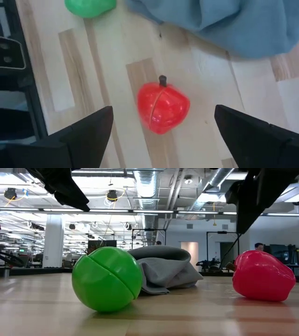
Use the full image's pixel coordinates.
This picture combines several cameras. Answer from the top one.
Q: Is the dark stem at (162, 80) less than 10 cm from where the fingers end?
A: Yes.
